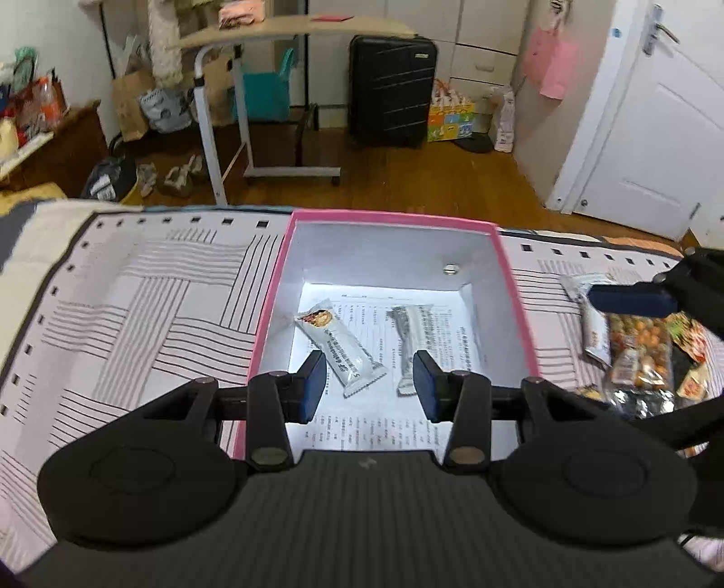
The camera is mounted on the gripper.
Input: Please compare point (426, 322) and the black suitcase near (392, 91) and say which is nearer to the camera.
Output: Point (426, 322), it seems.
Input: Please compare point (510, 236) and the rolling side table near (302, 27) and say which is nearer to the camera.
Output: Point (510, 236), it seems.
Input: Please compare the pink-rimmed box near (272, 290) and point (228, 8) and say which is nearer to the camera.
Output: The pink-rimmed box near (272, 290), it seems.
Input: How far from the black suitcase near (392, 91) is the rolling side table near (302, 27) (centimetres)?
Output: Somewhere around 73.7 centimetres.
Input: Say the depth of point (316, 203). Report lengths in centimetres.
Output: Estimated at 118.9 centimetres.
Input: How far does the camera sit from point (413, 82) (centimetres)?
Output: Its depth is about 124.1 centimetres.
